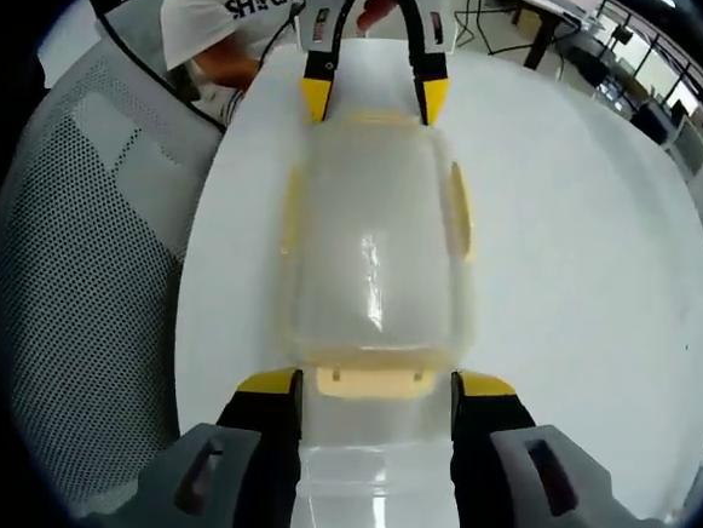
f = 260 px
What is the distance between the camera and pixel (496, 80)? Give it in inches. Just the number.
9.3

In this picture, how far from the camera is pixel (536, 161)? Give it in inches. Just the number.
7.2

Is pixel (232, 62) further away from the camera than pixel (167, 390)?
Yes

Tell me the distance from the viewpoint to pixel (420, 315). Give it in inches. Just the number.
5.5

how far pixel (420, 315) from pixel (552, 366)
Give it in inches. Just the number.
4.1

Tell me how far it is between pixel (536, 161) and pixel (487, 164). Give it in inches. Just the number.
2.6

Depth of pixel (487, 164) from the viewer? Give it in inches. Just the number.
7.1

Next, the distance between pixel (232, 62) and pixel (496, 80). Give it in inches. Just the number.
19.5

